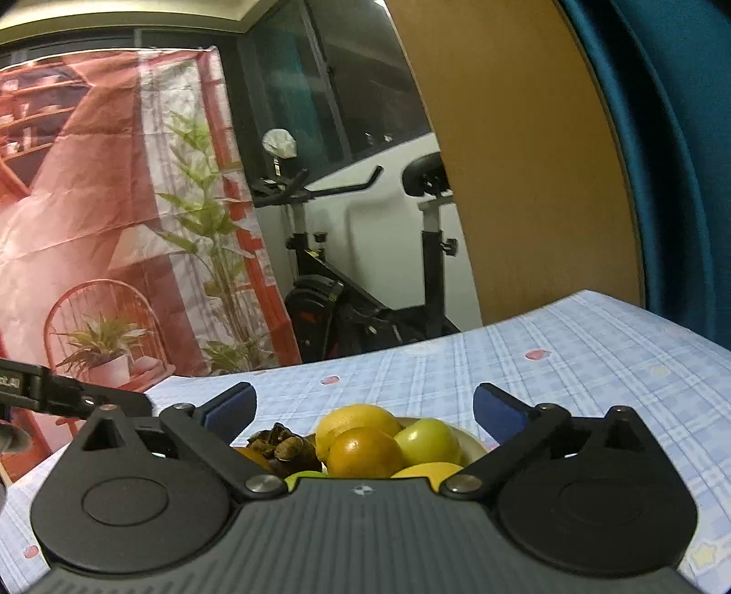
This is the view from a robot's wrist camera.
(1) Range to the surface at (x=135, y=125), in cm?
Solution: 87.8
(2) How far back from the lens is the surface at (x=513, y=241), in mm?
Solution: 535
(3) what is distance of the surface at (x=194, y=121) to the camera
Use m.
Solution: 1.058
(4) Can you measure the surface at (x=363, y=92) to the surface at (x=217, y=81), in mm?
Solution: 673
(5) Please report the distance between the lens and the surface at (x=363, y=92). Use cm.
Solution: 138.0
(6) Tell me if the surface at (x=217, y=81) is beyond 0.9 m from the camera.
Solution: Yes
